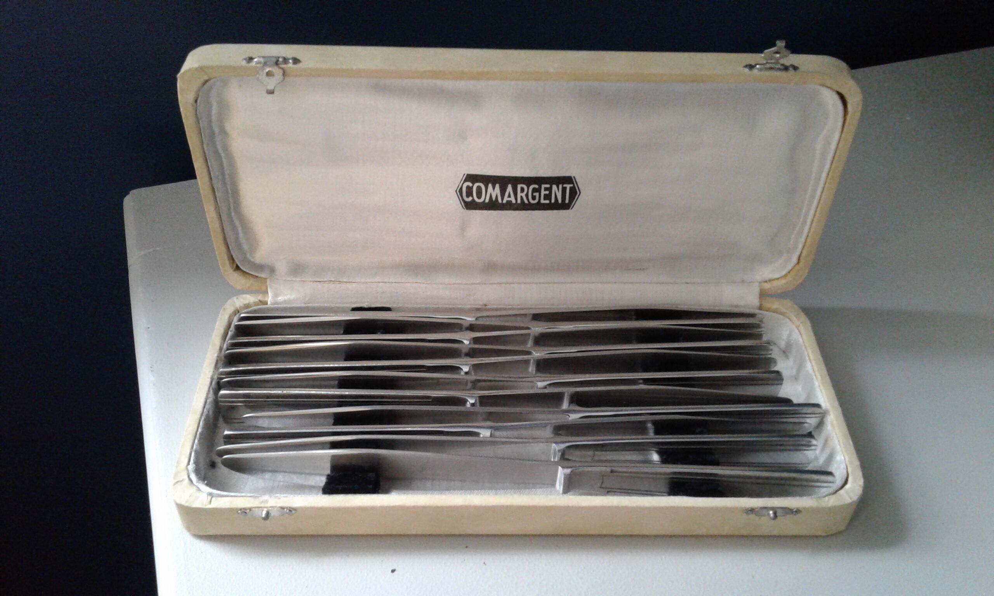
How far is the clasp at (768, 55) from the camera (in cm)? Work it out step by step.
Edge pixels: (743, 66), (798, 66)
Real span ≈ 2.1 cm
Apparent span = 798 - 743 = 55 px
Focal length ≈ 830 px
Distance = focal length × real span / apparent span = 830 × 2.1 / 55 = 31.7 cm
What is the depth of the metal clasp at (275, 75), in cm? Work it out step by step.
Edge pixels: (243, 61), (300, 61)
Real span ≈ 2.2 cm
Apparent span = 300 - 243 = 57 px
Distance = focal length × real span / apparent span = 830 × 2.2 / 57 = 32.0 cm
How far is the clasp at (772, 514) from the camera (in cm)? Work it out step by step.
Edge pixels: (744, 513), (799, 513)
Real span ≈ 2.1 cm
Apparent span = 799 - 744 = 55 px
Distance = focal length × real span / apparent span = 830 × 2.1 / 55 = 31.7 cm
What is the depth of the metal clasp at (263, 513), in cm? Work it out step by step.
Edge pixels: (237, 513), (295, 512)
Real span ≈ 2.2 cm
Apparent span = √((295 - 237)² + (513 - 512)²) = 58 px
Distance = focal length × real span / apparent span = 830 × 2.2 / 58 = 31.5 cm
